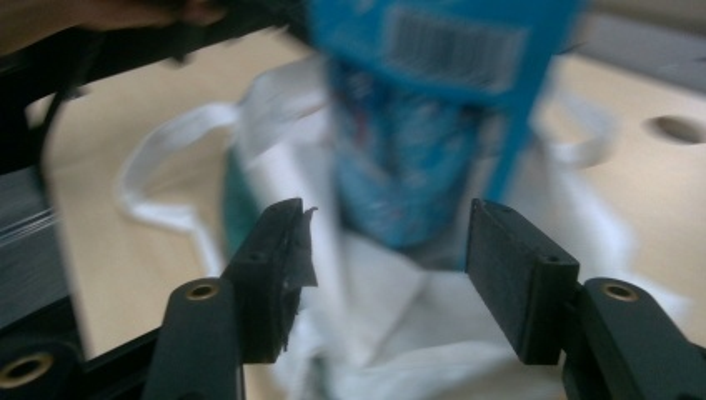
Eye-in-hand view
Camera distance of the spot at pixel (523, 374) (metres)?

Approximately 0.198 metres.

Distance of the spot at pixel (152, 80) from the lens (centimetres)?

Somewhere near 45.7 centimetres.

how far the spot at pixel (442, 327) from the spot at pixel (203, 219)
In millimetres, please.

I'd say 200 millimetres.

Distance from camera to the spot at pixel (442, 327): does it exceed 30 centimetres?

No

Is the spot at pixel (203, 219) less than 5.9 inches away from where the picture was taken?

No

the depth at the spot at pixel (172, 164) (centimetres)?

I'd say 34.4 centimetres.

